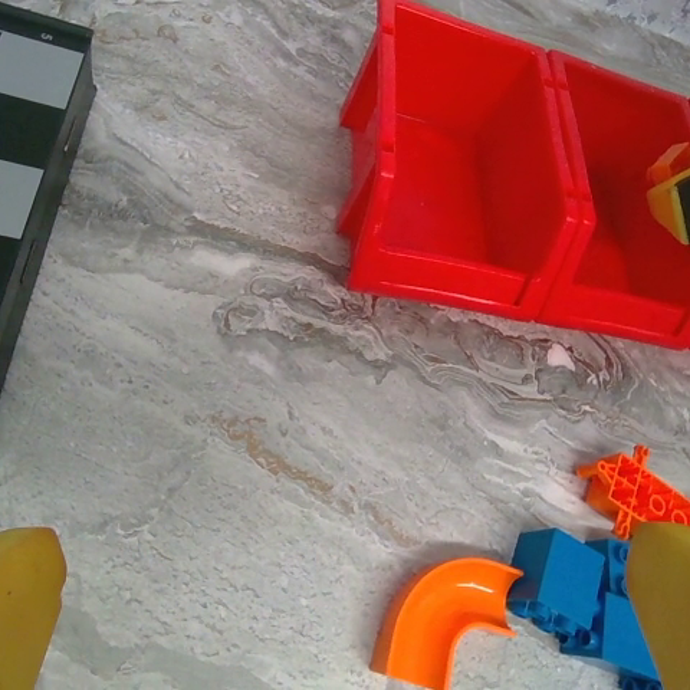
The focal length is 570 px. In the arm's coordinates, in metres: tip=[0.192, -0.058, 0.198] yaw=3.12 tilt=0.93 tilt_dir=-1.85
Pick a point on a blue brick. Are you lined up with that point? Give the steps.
Blue brick: at (613, 549)
Spot straight below the gripper: (210, 591)
Offset right in the picture ≈ 0.214 m
Offset up in the picture ≈ 0.023 m
Picture right, in the arm's axes = (cos(yaw), sin(yaw)) = (cos(3.12), sin(3.12)) = (-1.000, 0.022)
Picture up, in the arm's axes = (-sin(yaw), cos(yaw)) = (-0.022, -1.000)
Move = offset right × picture right + offset up × picture up = 0.214 × (-1.000, 0.022) + 0.023 × (-0.022, -1.000) = (-0.215, -0.018) m
New position = tip + move = (0.192, -0.058) + (-0.215, -0.018) = (-0.023, -0.076) m
Length of the move = √((-0.215)² + (-0.018)²) = 0.216 m
Lined up (within 0.02 m)? 0.216 ≥ 0.02, so no
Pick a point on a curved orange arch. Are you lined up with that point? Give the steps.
Curved orange arch: at (453, 597)
Spot straight below the gripper: (210, 591)
Offset right in the picture ≈ 0.118 m
Offset up in the picture ≈ -0.001 m
Picture right, in the arm's axes = (cos(yaw), sin(yaw)) = (cos(3.12), sin(3.12)) = (-1.000, 0.022)
Picture up, in the arm's axes = (-sin(yaw), cos(yaw)) = (-0.022, -1.000)
Move = offset right × picture right + offset up × picture up = 0.118 × (-1.000, 0.022) + (-0.001) × (-0.022, -1.000) = (-0.118, 0.004) m
New position = tip + move = (0.192, -0.058) + (-0.118, 0.004) = (0.074, -0.054) m
Length of the move = √((-0.118)² + 0.004²) = 0.118 m
Lined up (within 0.02 m)? 0.118 ≥ 0.02, so no
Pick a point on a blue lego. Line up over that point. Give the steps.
Blue lego: at (555, 592)
Spot straight below the gripper: (210, 591)
Offset right in the picture ≈ 0.164 m
Offset up in the picture ≈ 0.001 m
Picture right, in the arm's axes = (cos(yaw), sin(yaw)) = (cos(3.12), sin(3.12)) = (-1.000, 0.022)
Picture up, in the arm's axes = (-sin(yaw), cos(yaw)) = (-0.022, -1.000)
Move = offset right × picture right + offset up × picture up = 0.164 × (-1.000, 0.022) + 0.001 × (-0.022, -1.000) = (-0.164, 0.003) m
New position = tip + move = (0.192, -0.058) + (-0.164, 0.003) = (0.028, -0.055) m
Length of the move = √((-0.164)² + 0.003²) = 0.164 m
Already lined up (within 0.02 m)? 0.164 ≥ 0.02, so no
